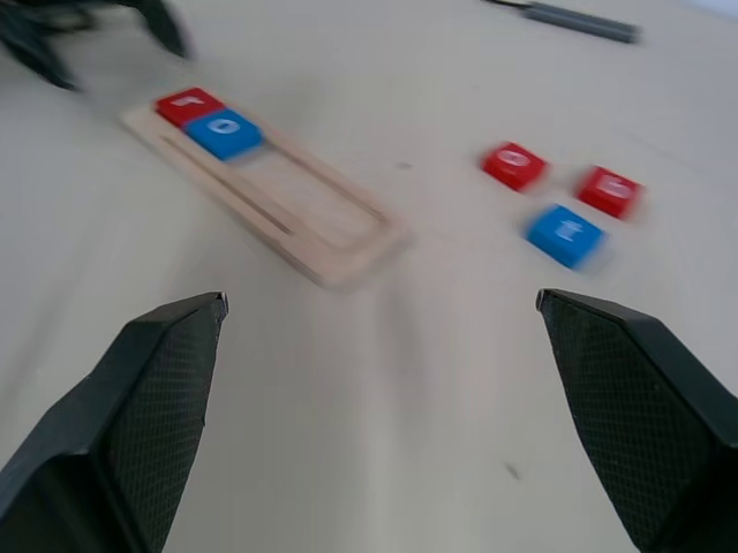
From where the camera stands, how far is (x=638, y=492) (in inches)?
2.68

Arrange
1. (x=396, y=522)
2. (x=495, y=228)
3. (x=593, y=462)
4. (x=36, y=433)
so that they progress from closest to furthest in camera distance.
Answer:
(x=36, y=433), (x=593, y=462), (x=396, y=522), (x=495, y=228)

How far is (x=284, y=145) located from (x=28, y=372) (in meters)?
0.179

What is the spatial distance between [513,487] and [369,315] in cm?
9.4

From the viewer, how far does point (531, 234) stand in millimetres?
246

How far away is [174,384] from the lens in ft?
0.239

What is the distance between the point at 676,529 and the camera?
2.42 inches

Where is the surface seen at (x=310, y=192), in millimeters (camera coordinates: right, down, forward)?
(-30, -48, 264)

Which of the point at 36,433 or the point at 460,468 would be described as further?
the point at 460,468

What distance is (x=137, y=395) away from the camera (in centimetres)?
6.2

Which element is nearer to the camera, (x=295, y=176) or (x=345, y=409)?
(x=345, y=409)

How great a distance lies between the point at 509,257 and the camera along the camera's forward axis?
0.241 metres

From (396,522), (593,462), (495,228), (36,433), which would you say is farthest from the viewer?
(495,228)

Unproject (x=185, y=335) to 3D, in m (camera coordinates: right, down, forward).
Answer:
(-0.031, 0.010, 0.079)

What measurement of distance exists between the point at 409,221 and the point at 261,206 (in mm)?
83

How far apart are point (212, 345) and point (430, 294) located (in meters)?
0.143

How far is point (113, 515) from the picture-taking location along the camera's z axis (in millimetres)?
59

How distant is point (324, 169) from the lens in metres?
0.275

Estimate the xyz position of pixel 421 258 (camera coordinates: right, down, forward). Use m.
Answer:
(0.031, -0.009, 0.238)

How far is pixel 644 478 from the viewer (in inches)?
2.64

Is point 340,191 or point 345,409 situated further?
point 340,191

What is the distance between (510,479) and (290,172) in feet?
0.657

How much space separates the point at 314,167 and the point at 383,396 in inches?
5.90
